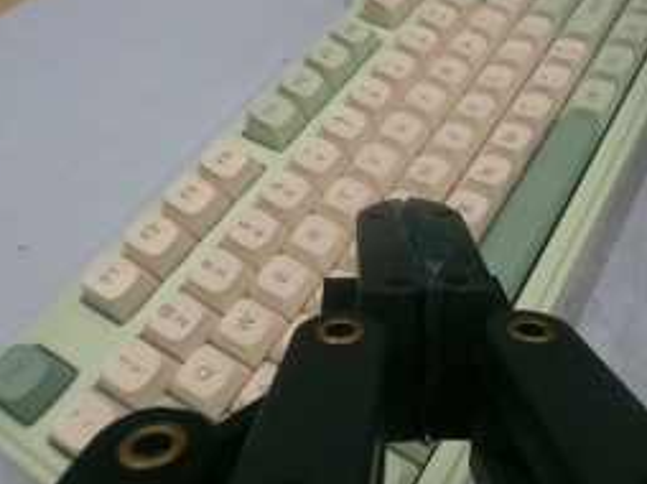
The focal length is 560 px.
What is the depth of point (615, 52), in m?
0.22
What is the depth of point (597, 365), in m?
0.07
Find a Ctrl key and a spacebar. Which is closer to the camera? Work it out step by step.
Ctrl key: pixel (26, 375), depth ≈ 15.6 cm
Spacebar: pixel (518, 235), depth ≈ 17.8 cm
Compare the depths: 15.6 < 17.8
Closer to the camera: Ctrl key
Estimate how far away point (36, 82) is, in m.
0.30
